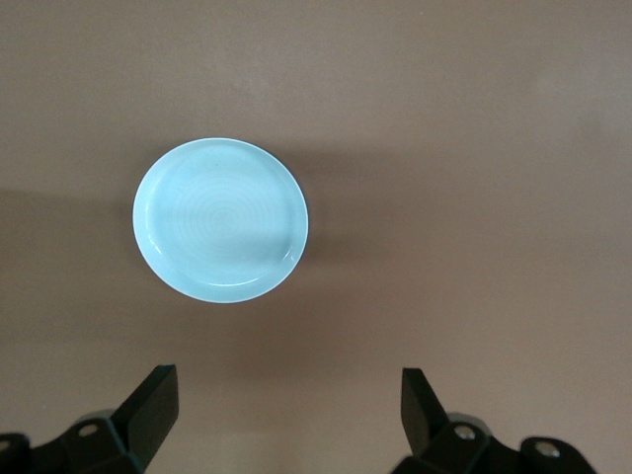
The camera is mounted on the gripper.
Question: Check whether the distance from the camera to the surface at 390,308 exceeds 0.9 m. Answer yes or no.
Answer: No

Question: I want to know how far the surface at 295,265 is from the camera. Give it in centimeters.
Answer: About 46 cm from the camera.

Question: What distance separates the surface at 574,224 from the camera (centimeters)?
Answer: That's 48 cm.

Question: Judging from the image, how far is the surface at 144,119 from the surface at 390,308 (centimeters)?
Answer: Around 36 cm.

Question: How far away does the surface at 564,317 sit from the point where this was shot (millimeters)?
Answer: 524 mm from the camera.

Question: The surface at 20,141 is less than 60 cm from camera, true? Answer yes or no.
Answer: Yes

